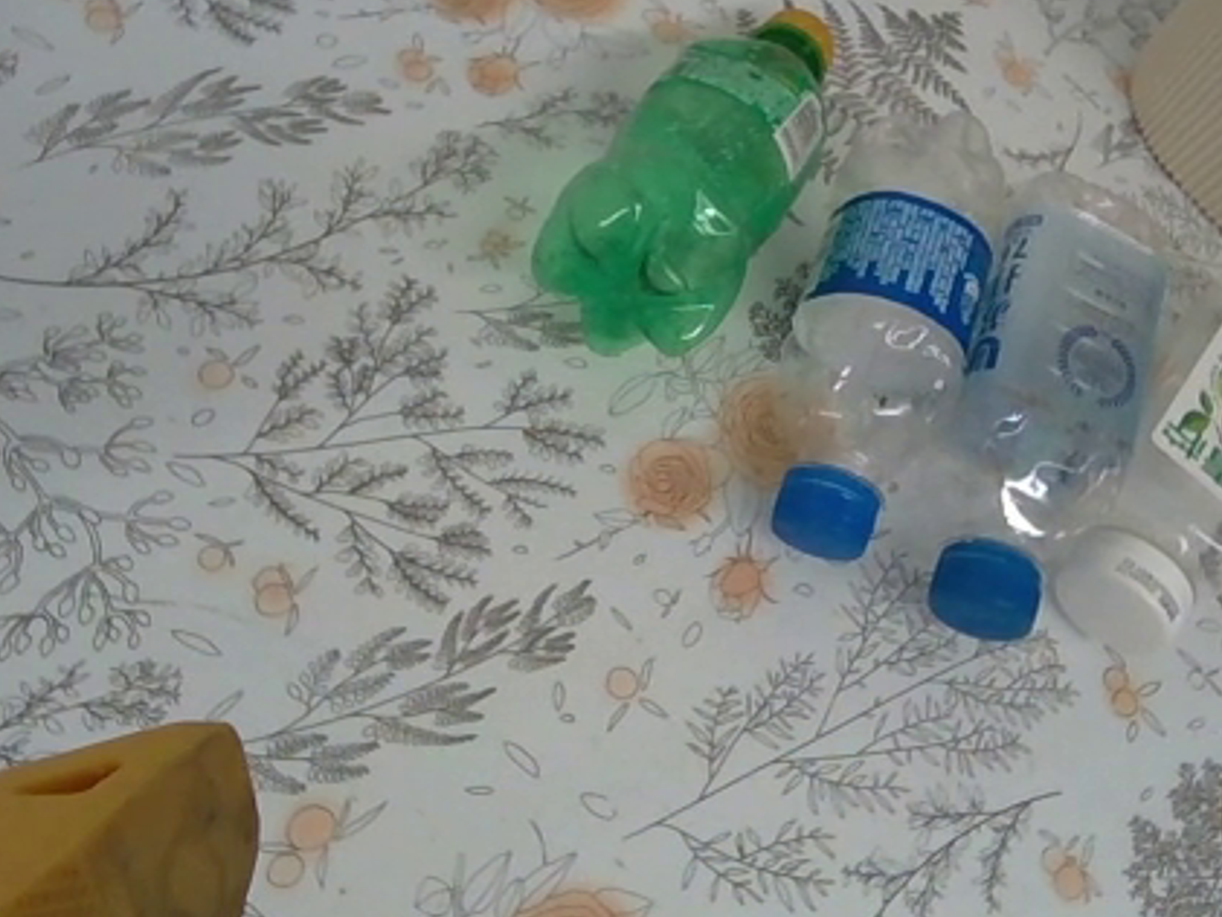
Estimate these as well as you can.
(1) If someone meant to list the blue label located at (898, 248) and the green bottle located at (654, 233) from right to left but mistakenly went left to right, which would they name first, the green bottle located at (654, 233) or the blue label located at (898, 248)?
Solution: the green bottle
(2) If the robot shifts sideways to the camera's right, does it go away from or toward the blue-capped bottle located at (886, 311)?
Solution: toward
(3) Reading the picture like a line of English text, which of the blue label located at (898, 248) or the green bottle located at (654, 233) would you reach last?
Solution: the blue label
